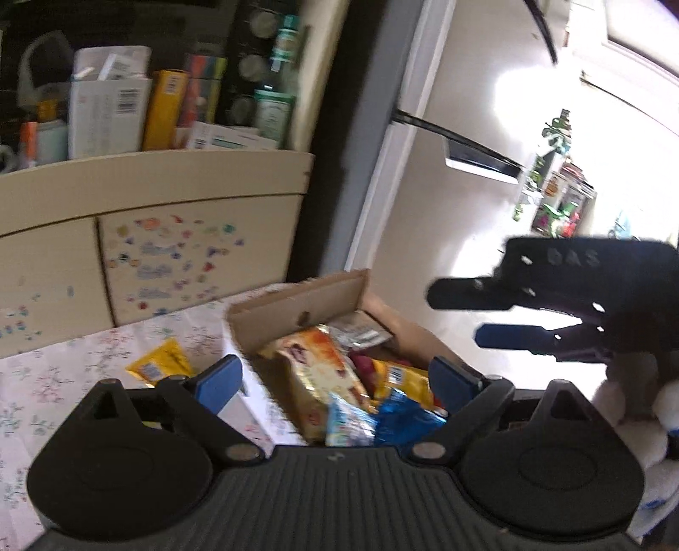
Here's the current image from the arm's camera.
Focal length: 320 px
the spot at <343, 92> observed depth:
41.8 centimetres.
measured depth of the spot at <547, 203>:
302.3 centimetres.
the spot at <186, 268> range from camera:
35.5 centimetres.
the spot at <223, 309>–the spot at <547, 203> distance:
385.5 centimetres.
